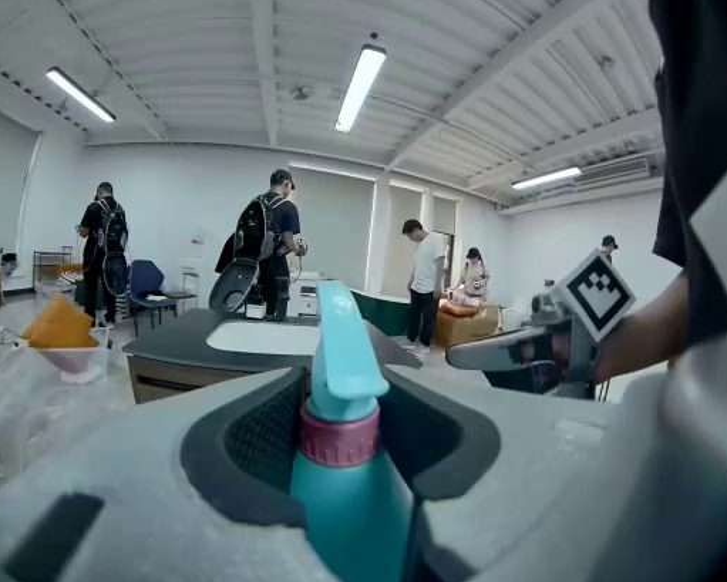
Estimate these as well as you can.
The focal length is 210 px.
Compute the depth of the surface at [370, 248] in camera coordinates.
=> Around 12.1 ft.
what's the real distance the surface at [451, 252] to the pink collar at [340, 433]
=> Around 15.9 ft.
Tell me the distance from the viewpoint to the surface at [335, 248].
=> Around 11.5 ft.
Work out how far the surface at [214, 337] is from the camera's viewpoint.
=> Around 1.9 ft.
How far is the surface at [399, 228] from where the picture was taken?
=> Around 12.7 ft.
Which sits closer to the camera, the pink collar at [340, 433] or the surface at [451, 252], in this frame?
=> The pink collar at [340, 433].
